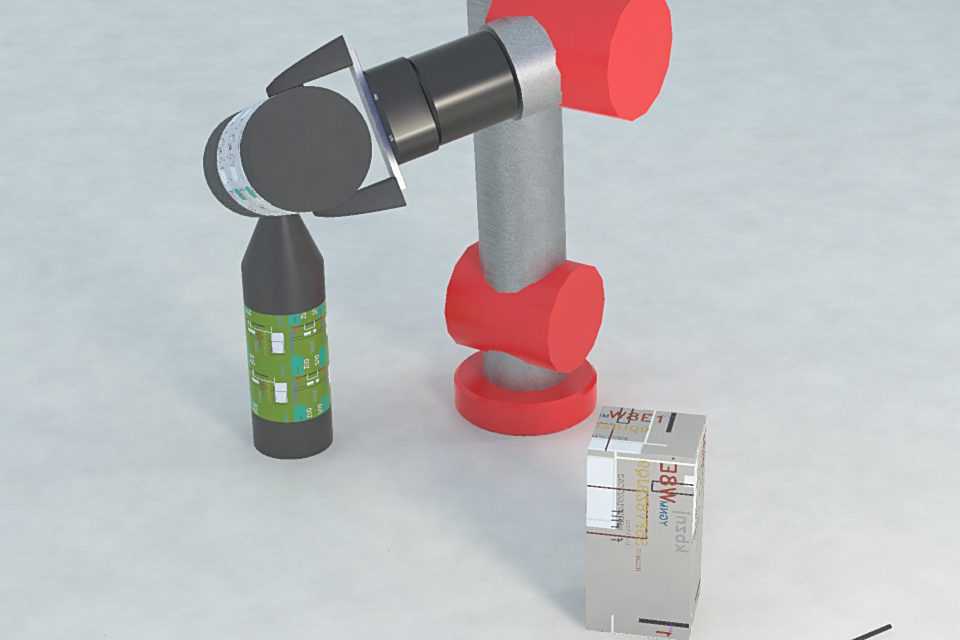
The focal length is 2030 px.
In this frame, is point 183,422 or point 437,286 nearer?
point 183,422

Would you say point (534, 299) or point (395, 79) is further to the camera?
point (534, 299)

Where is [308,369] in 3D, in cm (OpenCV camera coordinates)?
(-15.8, 4.6, 187.6)

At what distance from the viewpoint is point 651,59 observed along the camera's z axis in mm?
1631

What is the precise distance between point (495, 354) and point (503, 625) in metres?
0.36

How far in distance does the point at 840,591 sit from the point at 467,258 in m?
0.49

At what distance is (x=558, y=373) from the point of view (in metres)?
1.96

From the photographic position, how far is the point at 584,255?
91.60 inches

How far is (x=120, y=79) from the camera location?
9.551 feet

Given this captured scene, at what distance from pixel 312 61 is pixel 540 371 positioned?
1.587 feet

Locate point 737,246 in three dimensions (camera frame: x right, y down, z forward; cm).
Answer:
(29.7, -8.5, 234.3)

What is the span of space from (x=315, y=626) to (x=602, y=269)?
29.61 inches

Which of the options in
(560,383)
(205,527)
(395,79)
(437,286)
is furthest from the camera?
(437,286)

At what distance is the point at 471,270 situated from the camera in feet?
6.34

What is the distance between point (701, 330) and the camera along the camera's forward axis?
84.49 inches

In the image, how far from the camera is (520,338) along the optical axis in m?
1.91

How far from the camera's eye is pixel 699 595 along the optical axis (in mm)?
1691
